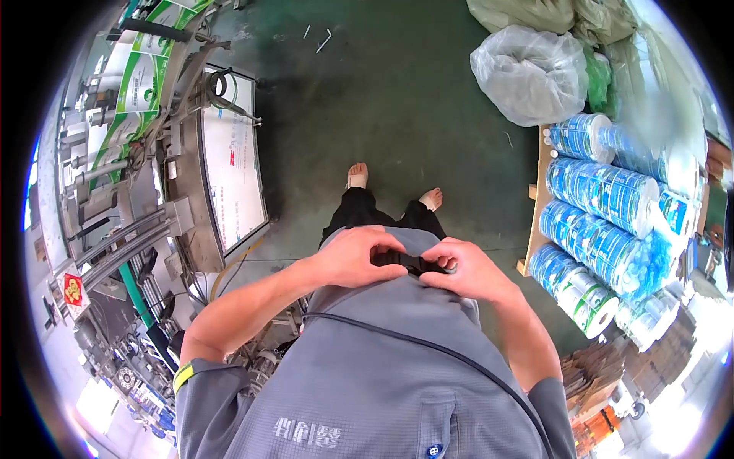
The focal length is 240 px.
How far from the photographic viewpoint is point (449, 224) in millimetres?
1507

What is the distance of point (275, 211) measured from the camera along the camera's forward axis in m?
1.443

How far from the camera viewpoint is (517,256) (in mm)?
1573

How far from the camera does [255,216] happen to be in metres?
1.159

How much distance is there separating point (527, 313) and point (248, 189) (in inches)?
50.65

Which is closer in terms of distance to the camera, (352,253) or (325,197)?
(352,253)

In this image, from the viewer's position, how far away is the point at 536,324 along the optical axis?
29.8cm

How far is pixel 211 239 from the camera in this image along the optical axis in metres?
0.793

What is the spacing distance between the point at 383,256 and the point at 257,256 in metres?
1.507

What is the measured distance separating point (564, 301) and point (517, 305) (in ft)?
3.957

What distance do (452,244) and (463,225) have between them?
1220 mm

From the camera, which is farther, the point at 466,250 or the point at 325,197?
the point at 325,197

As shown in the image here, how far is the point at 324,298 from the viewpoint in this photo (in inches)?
14.00

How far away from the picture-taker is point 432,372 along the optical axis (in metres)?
0.177

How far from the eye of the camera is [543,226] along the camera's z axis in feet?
4.290

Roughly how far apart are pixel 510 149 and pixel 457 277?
1.316m

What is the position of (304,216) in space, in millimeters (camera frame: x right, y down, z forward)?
(-517, -163, 1438)

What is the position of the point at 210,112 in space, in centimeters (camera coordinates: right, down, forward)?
(-75.7, -55.8, 68.4)

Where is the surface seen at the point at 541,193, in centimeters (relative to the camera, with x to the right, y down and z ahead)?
(101.0, -31.4, 126.1)

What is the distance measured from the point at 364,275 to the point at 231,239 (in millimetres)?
920
